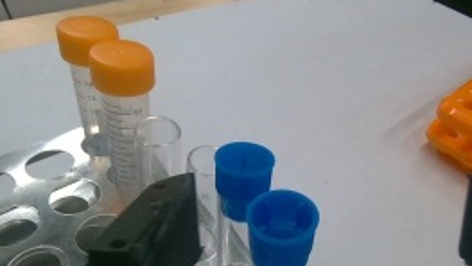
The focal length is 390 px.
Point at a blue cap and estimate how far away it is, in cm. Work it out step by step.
Pixel: (284, 214)
Endpoints: (250, 237), (313, 237)
Size in pixels = 313 − 250 = 63 px
True size ≈ 1.2 cm
Distance from the camera = focal length × true size ÷ size in pixels = 390 × 1.2 ÷ 63 = 7.4 cm
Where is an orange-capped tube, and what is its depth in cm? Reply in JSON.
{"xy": [83, 31], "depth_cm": 13.9}
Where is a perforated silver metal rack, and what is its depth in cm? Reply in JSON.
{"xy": [6, 216], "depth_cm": 14.4}
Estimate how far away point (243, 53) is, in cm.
40.3
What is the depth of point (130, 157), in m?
0.15
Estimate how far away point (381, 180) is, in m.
0.30
